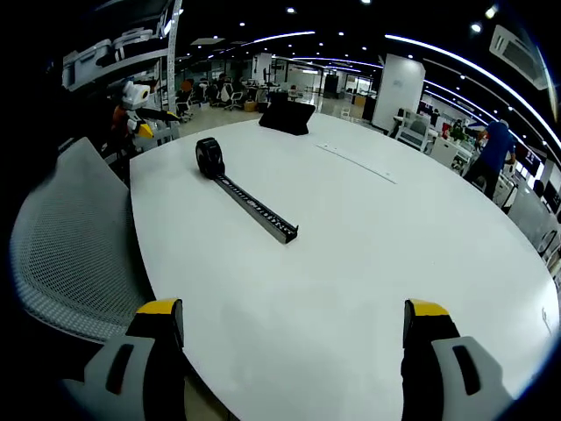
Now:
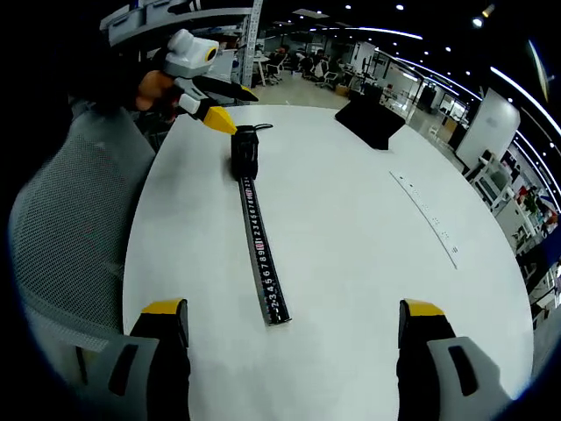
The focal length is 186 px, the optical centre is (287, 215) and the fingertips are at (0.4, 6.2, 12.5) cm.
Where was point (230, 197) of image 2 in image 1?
[212, 190]
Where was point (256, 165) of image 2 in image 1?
[223, 165]
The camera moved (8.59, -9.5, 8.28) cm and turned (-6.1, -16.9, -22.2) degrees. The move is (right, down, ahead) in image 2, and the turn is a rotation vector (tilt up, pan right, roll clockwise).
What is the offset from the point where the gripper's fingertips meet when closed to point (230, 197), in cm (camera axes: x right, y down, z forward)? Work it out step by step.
In image 1: (212, 190)
Lens distortion: small
Without the rotation = (212, 190) rotated by (6.1, 16.9, 22.2) degrees = (286, 157)
Parallax in x = 286 - 230 = 56 px
Pixels from centre = 286 - 287 = -1 px
Depth = (focal length × move right - pixels from centre × move ahead) / parallax = (186 × 8.59 - (-1) × 8.28) / 56 = (1597.74 - (-8.28)) / 56 = 1606.02 / 56 = 28.7 cm
Right of the camera ≈ -9.3 cm
Down from the camera ≈ -2.9 cm
From the fingertips = (right, down, depth) - fingertips = (-9.3, -2.9, 28.7) - (0.4, 6.2, 12.5) = (-9.7, -9.1, 16.2) cm
Would the fingertips close on that exact spot? no
